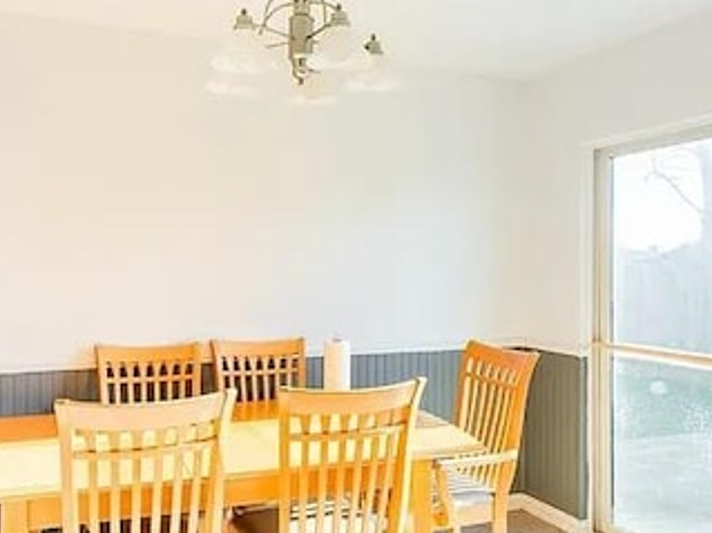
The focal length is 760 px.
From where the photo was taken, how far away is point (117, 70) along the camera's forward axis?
3255mm

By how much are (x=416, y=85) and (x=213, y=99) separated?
1.09 meters

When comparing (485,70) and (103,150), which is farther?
(485,70)

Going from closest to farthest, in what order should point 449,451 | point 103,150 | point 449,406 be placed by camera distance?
point 449,451
point 103,150
point 449,406

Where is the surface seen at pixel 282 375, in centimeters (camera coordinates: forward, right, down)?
(342, -34, 50)

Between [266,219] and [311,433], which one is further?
[266,219]

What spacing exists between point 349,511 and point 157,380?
1.25 m

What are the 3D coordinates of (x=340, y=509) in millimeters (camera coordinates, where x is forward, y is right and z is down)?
(2263, -52, 726)

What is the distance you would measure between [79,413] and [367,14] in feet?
6.69

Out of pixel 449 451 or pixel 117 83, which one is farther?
pixel 117 83

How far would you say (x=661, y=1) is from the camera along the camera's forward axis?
306 centimetres

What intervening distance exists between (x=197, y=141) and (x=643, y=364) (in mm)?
2312

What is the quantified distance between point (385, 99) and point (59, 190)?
5.43 ft

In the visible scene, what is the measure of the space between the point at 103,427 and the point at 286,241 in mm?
1818

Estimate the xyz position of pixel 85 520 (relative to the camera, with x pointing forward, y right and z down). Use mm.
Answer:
(1987, -727, 682)

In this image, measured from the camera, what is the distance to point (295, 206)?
3624mm

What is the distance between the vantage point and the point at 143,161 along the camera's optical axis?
3.30 metres

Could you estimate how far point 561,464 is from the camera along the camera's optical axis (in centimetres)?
395

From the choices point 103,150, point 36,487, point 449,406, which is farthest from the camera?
point 449,406

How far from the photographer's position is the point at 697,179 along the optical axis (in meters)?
3.33

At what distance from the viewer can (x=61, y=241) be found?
3.14 metres

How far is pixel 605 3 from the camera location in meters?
3.07

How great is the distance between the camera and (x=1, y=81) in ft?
9.96
